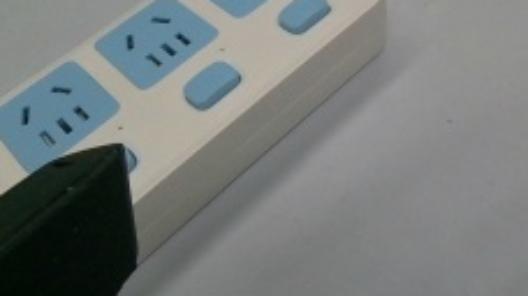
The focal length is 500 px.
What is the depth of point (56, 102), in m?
0.165
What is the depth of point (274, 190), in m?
0.174
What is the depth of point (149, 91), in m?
0.164
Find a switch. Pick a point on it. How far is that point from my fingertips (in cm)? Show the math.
Where the fingertips would meet: pixel (385, 164), depth ≈ 11.2 cm
Switch: pixel (211, 86), depth ≈ 16.0 cm
Ahead = object depth - fingertip depth = 16.0 - 11.2 = 4.8 cm
Right of the fingertips ≈ -5.1 cm
Down from the fingertips ≈ -2.4 cm
Total distance = sqrt(ahead^2 + right^2 + down^2) = sqrt(4.8^2 + (-5.1)^2 + (-2.4)^2) = 7.4 cm
